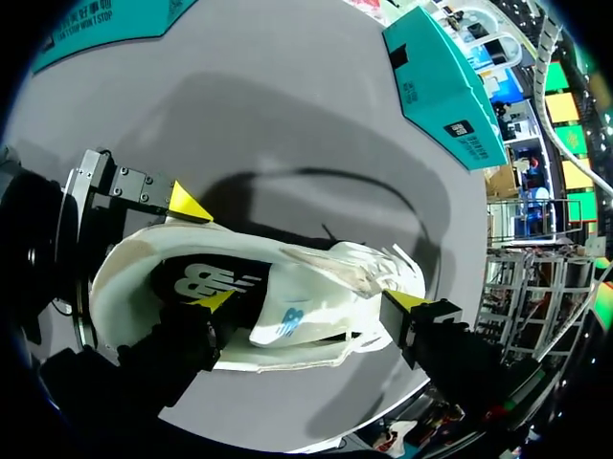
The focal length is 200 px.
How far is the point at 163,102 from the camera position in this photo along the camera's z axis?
0.448 ft

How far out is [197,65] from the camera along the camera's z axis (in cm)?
15.0

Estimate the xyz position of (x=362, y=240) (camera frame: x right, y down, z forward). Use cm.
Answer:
(6.5, 2.4, 23.8)

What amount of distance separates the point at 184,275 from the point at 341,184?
183mm

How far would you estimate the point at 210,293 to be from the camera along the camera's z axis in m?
0.122

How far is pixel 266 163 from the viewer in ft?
0.614

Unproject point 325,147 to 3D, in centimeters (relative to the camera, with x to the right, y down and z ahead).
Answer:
(1.9, -8.3, 21.9)

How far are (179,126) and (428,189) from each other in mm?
381

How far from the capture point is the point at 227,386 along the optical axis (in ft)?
0.498

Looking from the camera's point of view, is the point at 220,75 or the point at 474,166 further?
the point at 474,166

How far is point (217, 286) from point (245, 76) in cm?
21.3

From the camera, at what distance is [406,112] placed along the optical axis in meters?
0.292

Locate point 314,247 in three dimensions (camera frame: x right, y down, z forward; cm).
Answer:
(0.6, 2.7, 20.8)

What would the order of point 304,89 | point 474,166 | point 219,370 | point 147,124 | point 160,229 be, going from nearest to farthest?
1. point 160,229
2. point 147,124
3. point 219,370
4. point 304,89
5. point 474,166

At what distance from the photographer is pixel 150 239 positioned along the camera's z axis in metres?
0.081

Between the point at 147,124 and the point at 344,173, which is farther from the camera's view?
the point at 344,173

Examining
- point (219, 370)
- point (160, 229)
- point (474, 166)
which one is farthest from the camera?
point (474, 166)

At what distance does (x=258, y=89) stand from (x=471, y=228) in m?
0.610

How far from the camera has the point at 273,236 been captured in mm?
188

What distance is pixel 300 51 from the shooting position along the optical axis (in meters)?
0.210

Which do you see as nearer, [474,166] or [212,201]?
[212,201]

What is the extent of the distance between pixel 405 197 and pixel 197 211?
275 mm

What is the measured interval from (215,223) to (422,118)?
0.363 m
